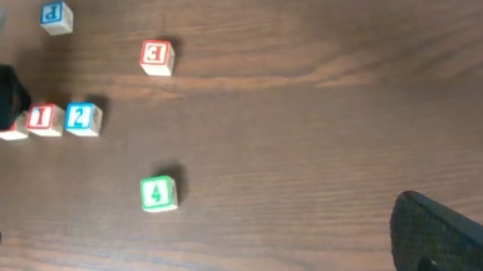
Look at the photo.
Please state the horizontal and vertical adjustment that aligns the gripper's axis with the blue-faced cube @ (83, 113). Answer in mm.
115 millimetres left and 151 millimetres down
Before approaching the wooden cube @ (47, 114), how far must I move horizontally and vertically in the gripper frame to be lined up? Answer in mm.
158 millimetres left and 157 millimetres down
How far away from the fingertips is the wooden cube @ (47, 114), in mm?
391 millimetres
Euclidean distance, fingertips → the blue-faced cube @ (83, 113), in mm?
368 millimetres
